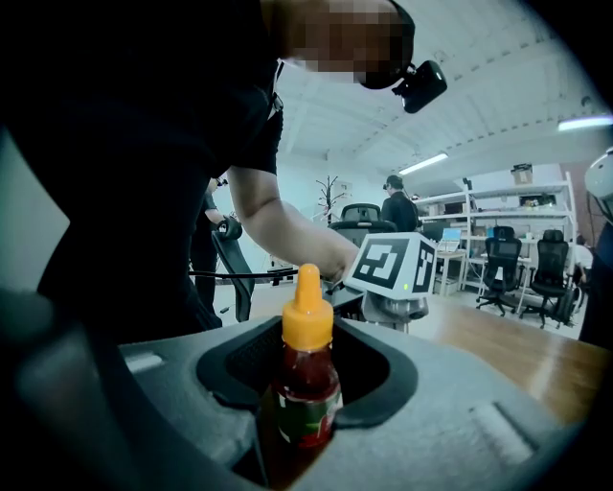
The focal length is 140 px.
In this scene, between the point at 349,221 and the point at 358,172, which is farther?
the point at 358,172

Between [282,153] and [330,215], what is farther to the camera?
[282,153]

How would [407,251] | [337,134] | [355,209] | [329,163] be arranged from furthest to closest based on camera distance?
[329,163] → [337,134] → [355,209] → [407,251]

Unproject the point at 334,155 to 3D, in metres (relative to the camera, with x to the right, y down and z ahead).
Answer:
(0.635, -2.117, 3.036)

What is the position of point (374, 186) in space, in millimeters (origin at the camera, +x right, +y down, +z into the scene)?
(1730, -1537, 3370)

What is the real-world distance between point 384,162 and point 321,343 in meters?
4.358

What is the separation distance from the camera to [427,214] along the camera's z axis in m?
2.945

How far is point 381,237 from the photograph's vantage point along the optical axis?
0.142 meters

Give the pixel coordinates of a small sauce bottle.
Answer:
(305, 388)

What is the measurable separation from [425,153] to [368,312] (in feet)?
13.598

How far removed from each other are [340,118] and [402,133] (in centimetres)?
124.6

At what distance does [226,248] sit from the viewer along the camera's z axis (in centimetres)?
79.4

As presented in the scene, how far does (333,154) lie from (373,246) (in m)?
3.631

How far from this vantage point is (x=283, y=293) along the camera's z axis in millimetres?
501

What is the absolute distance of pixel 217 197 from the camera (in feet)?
8.058

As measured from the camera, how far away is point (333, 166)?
3026 mm

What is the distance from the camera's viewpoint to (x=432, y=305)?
345 mm

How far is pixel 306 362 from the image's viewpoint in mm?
76
